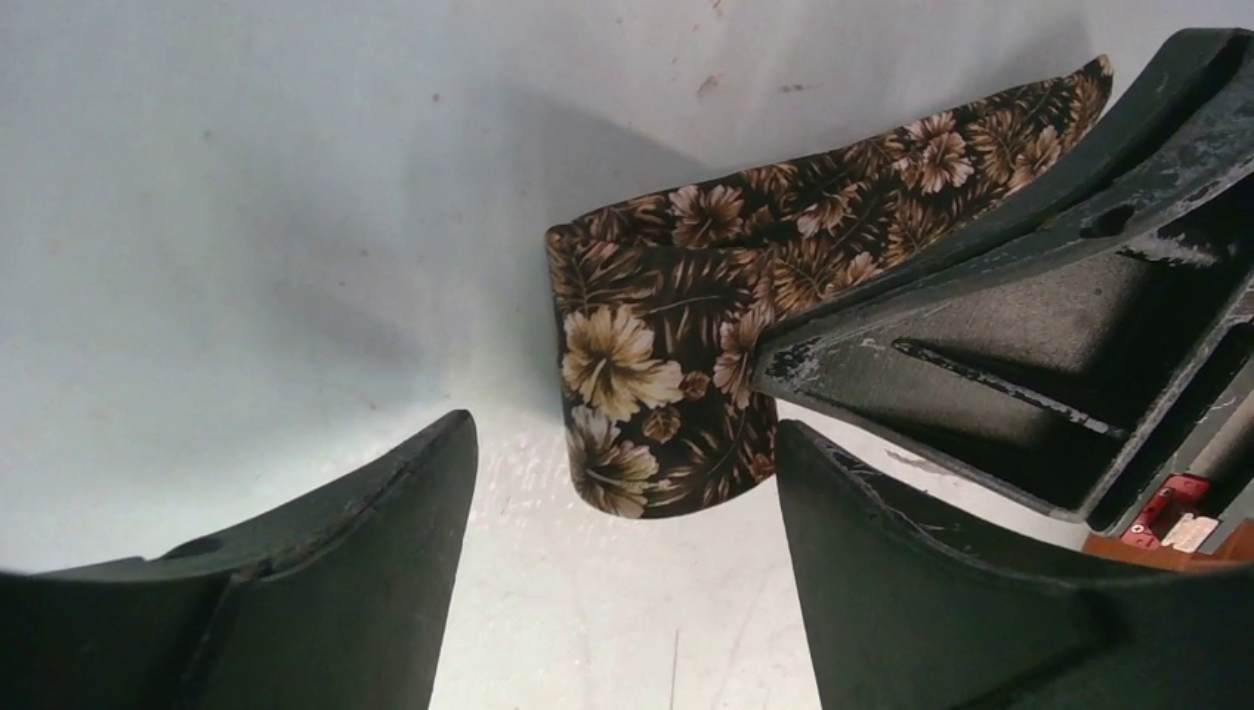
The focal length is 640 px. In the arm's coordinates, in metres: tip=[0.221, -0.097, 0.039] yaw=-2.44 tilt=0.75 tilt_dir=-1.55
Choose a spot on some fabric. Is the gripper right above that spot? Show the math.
Fabric: pixel (694, 262)
Going straight down, the gripper lands at: (620, 432)
Offset right in the image ≈ 0.015 m
Offset up in the image ≈ 0.040 m
Image right, in the arm's axes = (cos(yaw), sin(yaw)) = (cos(-2.44), sin(-2.44)) = (-0.764, -0.645)
Image up, in the arm's axes = (-sin(yaw), cos(yaw)) = (0.645, -0.764)
Move = offset right · image right + offset up · image up = 0.015 · (-0.764, -0.645) + 0.040 · (0.645, -0.764) = (0.014, -0.040) m
Target = tip + move = (0.221, -0.097) + (0.014, -0.040) = (0.235, -0.137) m
Distance to move = √(0.014² + (-0.040)²) = 0.042 m
Lined up (within 0.02 m)? 0.042 ≥ 0.02, so no
